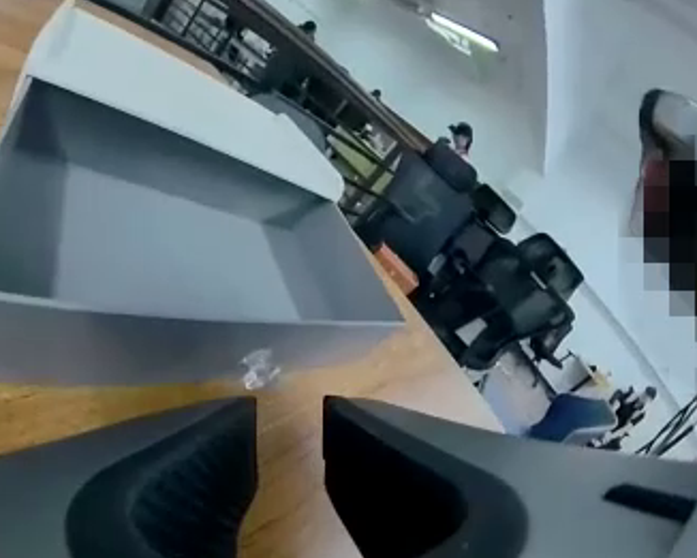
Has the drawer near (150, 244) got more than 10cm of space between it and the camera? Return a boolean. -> True
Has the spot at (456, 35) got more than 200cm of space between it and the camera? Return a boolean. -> True
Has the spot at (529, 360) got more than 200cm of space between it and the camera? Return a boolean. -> True
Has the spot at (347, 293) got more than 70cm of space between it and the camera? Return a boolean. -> False
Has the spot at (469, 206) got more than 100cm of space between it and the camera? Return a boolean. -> True
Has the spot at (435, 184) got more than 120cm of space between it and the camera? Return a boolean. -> True
